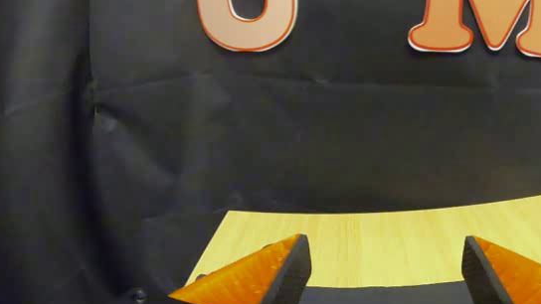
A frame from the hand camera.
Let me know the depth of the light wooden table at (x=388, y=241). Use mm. 596
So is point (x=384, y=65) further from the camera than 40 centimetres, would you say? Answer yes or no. Yes
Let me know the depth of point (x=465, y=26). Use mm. 457
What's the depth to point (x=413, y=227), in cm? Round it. 62
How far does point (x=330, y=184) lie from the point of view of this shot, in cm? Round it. 73
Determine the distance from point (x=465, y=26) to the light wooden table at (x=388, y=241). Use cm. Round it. 51
